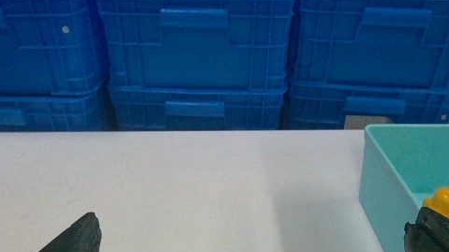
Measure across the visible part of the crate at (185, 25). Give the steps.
Physical span ~ 28.6 cm
Edges: (105, 25), (289, 25)
Apparent span = 289 - 105 = 184 px
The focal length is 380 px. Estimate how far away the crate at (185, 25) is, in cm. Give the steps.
Distance = focal length * physical span / apparent span = 380 * 28.6 / 184 = 59.1 cm
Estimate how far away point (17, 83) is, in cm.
60.1
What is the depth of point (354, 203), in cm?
47.0
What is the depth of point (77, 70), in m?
0.587
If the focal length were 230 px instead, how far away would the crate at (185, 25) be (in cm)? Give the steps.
Distance = focal length * physical span / apparent span = 230 * 28.6 / 184 = 35.8 cm
